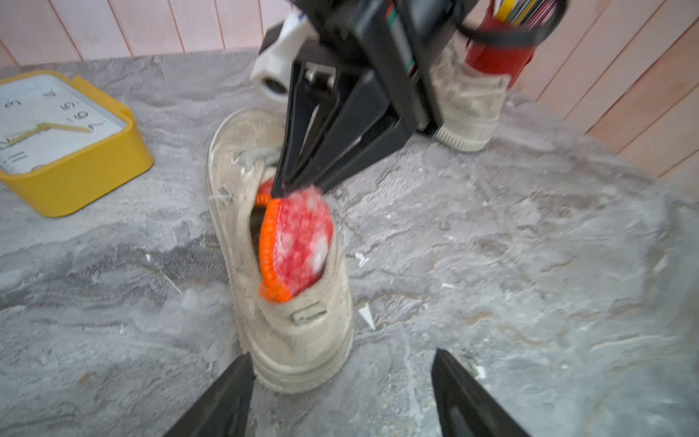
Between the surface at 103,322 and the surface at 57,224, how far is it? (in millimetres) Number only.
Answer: 103
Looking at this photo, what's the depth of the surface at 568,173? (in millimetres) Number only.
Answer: 356
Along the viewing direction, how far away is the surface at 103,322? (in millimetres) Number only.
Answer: 168
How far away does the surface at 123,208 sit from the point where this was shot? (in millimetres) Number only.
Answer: 221
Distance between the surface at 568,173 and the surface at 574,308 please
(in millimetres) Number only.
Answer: 222
